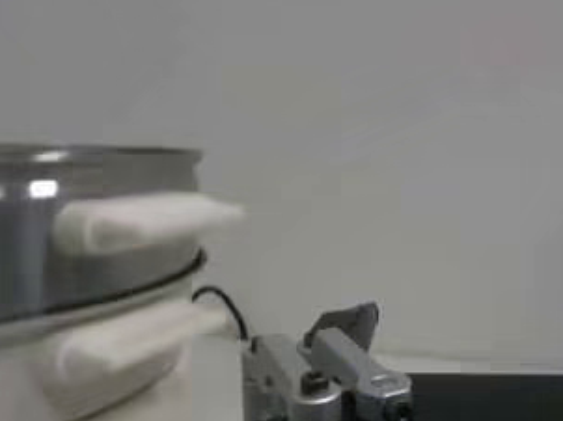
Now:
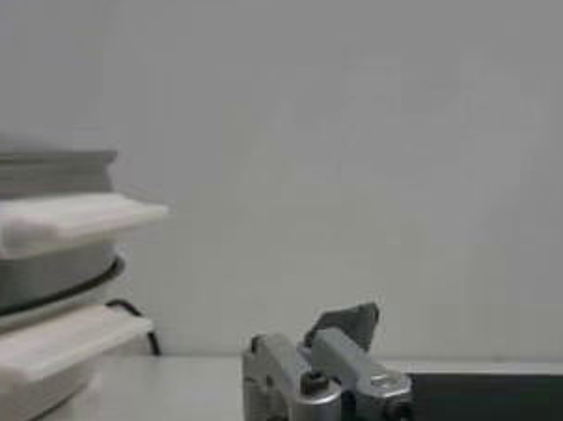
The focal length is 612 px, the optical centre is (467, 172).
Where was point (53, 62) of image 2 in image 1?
[154, 65]
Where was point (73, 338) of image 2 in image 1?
[155, 328]
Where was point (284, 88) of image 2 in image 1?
[361, 90]
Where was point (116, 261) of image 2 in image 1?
[200, 255]
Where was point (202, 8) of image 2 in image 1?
[287, 13]
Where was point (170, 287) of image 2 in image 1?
[253, 279]
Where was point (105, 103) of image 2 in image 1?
[198, 103]
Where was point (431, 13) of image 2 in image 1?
[506, 17]
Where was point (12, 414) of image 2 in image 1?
[102, 395]
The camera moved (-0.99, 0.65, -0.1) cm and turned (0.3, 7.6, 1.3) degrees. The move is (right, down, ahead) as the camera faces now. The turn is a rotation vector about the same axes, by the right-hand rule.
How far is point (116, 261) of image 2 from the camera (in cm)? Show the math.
Same point in image 1: (200, 255)
Lens distortion: small
Corrected for the turn = (200, 255) rotated by (-0.3, -7.6, -1.3) degrees = (99, 272)
Disparity in x = 99 - 116 = -17 px
Pixels from centre = 99 - 467 = -368 px
Depth = (focal length * move right - pixels from centre * move ahead) / disparity = (612 * (-0.99) - (-368) * (-0.1)) / (-17) = (-605.88 - 36.8) / (-17) = -642.68 / (-17) = 37.8 cm
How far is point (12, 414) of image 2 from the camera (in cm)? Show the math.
Same point in image 1: (102, 395)
Lens distortion: too large to triangulate
Depth ~ 27.3 cm
